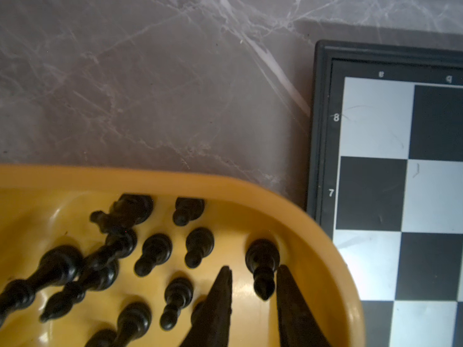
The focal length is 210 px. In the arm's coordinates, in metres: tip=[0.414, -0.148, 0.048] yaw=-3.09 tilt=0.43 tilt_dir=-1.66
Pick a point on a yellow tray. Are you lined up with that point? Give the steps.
Yellow tray: pixel (303, 230)
Where the gripper would land: (251, 258)
Error right in the image ≈ 0.012 m
Error up in the image ≈ 0.033 m
Image right, in the arm's axes = (cos(yaw), sin(yaw)) = (cos(-3.09), sin(-3.09)) = (-0.999, -0.052)
Image up, in the arm's axes = (-sin(yaw), cos(yaw)) = (0.052, -0.999)
Move = error right × image right + error up × image up = 0.012 × (-0.999, -0.052) + 0.033 × (0.052, -0.999) = (-0.010, -0.034) m
Goal = tip + move = (0.414, -0.148) + (-0.010, -0.034) = (0.404, -0.182) m
Length of the move = √((-0.010)² + (-0.034)²) = 0.035 m
Lined up (within 0.02 m)? 0.035 ≥ 0.02, so no
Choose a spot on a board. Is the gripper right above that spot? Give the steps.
Board: pixel (322, 137)
Where the gripper would land: (251, 258)
Error right in the image ≈ 0.035 m
Error up in the image ≈ 0.060 m
Image right, in the arm's axes = (cos(yaw), sin(yaw)) = (cos(-3.09), sin(-3.09)) = (-0.999, -0.052)
Image up, in the arm's axes = (-sin(yaw), cos(yaw)) = (0.052, -0.999)
Move = error right × image right + error up × image up = 0.035 × (-0.999, -0.052) + 0.060 × (0.052, -0.999) = (-0.032, -0.062) m
Goal = tip + move = (0.414, -0.148) + (-0.032, -0.062) = (0.382, -0.210) m
Length of the move = √((-0.032)² + (-0.062)²) = 0.070 m
Lined up (within 0.02 m)? 0.070 ≥ 0.02, so no
